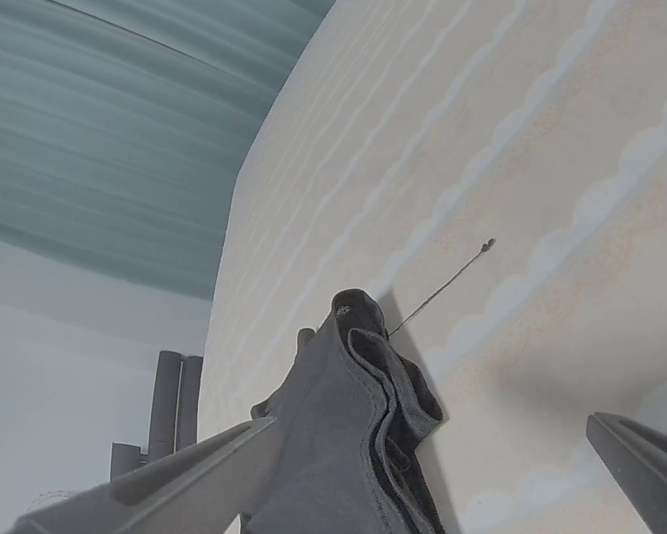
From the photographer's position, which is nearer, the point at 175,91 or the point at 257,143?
the point at 257,143

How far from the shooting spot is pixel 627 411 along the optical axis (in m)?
0.077

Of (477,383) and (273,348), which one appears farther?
(273,348)

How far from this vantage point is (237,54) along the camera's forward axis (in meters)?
1.381

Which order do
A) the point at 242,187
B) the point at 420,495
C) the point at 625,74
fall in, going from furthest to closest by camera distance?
1. the point at 242,187
2. the point at 420,495
3. the point at 625,74

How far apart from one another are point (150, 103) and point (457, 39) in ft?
5.674

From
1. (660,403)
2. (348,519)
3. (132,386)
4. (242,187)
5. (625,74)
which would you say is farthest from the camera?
(132,386)

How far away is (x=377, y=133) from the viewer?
0.305 meters

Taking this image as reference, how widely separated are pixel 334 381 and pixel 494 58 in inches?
9.27

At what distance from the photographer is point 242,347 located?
1.779 ft

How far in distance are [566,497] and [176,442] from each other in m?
2.332

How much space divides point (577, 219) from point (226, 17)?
165.6 cm

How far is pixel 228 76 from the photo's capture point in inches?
57.35

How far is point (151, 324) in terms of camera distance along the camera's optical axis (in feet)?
7.487

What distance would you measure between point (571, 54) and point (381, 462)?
0.236 meters

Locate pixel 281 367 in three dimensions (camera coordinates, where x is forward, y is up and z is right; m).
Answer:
(0.367, -0.108, -0.059)

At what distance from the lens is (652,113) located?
8.6 centimetres

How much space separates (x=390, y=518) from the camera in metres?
0.140

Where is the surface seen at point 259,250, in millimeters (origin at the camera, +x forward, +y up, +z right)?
(600, 29, -129)

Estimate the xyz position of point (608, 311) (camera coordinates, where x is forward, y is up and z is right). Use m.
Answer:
(0.092, -0.017, 0.095)

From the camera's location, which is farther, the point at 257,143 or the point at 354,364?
the point at 257,143

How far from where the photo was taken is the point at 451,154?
197 millimetres

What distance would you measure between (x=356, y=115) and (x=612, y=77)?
0.298 m
